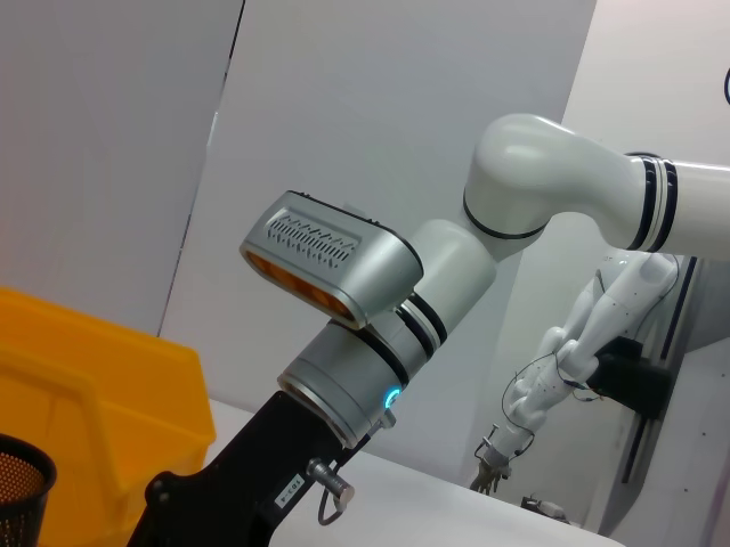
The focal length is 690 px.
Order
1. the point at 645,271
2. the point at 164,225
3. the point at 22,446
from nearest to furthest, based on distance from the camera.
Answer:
the point at 22,446, the point at 164,225, the point at 645,271

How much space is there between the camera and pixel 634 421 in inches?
79.77

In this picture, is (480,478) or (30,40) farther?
(480,478)

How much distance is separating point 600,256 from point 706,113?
0.620 m

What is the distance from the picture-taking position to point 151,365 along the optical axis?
0.546m

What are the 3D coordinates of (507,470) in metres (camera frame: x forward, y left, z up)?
(1.996, -0.427, -0.554)

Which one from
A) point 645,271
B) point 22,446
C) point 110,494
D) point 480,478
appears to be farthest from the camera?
point 480,478

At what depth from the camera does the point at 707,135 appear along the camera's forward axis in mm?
2484

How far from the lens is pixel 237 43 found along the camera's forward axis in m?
0.834

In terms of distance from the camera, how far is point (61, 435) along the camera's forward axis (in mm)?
425

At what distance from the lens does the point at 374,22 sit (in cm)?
80.6

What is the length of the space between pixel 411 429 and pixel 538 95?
1.343 feet

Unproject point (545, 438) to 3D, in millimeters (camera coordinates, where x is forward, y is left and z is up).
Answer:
(2432, -655, -564)

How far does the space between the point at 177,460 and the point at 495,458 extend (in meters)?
1.634

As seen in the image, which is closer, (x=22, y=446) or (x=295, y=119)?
(x=22, y=446)

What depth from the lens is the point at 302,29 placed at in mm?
820

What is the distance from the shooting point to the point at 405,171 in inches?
31.85

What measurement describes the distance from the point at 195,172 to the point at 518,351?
1947mm

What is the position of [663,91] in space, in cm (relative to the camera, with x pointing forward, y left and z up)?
(249.2, -108.6, 65.8)

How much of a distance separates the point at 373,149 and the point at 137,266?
0.299 meters

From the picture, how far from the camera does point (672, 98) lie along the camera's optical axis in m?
2.488

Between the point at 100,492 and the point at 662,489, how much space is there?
1868 mm

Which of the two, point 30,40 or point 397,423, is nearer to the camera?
point 30,40
